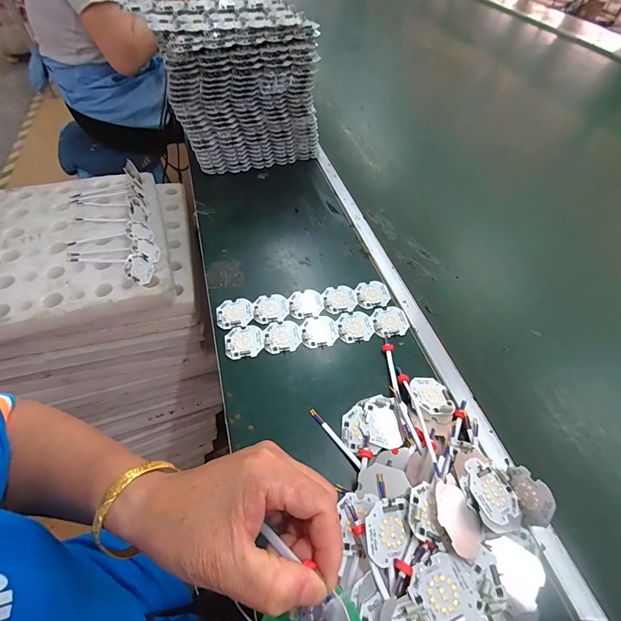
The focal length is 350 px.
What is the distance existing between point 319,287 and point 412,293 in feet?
0.440

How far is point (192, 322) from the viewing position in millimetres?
635

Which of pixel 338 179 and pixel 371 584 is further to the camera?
pixel 338 179

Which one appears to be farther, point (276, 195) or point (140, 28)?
point (140, 28)

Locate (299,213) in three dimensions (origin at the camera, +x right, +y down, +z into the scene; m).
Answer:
(-0.019, -0.167, 0.606)

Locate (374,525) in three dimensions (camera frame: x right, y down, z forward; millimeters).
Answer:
(53, 179, 291)

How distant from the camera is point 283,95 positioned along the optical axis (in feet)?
1.932

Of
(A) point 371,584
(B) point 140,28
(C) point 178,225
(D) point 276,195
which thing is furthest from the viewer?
(B) point 140,28

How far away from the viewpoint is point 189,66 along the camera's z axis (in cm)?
51.7

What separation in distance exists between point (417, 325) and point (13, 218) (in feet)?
2.373

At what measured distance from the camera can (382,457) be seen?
348 millimetres

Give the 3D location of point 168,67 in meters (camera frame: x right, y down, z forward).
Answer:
(-0.210, -0.360, 0.518)

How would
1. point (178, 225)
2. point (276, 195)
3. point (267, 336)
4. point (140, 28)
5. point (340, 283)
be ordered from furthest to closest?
point (140, 28) → point (178, 225) → point (276, 195) → point (340, 283) → point (267, 336)

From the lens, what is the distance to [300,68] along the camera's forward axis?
0.567m

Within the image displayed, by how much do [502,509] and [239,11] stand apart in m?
0.763

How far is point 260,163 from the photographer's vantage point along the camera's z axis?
2.250ft

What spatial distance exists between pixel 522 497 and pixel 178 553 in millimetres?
305

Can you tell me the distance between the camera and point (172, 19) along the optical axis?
1.787 feet

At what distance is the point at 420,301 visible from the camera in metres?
0.497

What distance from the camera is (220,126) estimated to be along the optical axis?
60.6 cm

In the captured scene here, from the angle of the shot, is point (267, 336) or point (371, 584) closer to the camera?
point (371, 584)

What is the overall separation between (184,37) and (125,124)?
76.8 centimetres

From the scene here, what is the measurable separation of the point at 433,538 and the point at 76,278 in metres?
0.592
